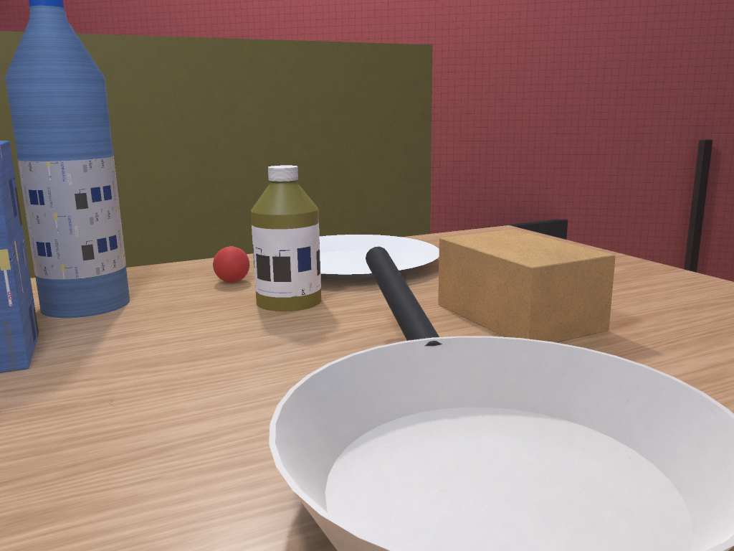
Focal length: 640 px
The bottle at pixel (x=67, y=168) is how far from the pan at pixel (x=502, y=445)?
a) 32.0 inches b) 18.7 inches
b) 18.7 inches

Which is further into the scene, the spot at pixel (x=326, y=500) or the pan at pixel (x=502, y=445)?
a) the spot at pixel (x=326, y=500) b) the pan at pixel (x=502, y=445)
b) the pan at pixel (x=502, y=445)

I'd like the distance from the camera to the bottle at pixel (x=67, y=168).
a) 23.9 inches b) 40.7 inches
a) 23.9 inches

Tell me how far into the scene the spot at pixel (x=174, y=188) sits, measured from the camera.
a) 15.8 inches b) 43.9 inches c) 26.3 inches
b) 43.9 inches

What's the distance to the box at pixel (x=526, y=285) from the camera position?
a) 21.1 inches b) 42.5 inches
a) 21.1 inches

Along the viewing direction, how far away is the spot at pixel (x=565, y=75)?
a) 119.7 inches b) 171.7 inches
a) 119.7 inches

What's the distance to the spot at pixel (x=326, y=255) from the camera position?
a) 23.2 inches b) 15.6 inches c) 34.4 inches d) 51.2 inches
c) 34.4 inches

